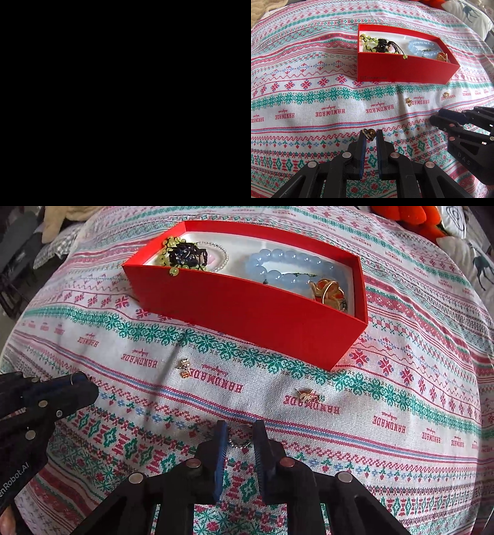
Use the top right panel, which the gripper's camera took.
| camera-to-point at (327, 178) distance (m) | 0.051 |
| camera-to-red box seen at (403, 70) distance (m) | 0.160 |
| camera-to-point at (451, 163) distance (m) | 0.124 |
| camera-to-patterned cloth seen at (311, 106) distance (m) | 0.139 |
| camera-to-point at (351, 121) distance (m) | 0.142 |
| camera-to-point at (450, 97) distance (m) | 0.184 |
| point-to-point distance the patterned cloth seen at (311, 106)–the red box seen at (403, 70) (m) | 0.143 |
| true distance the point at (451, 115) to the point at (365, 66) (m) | 0.154 |
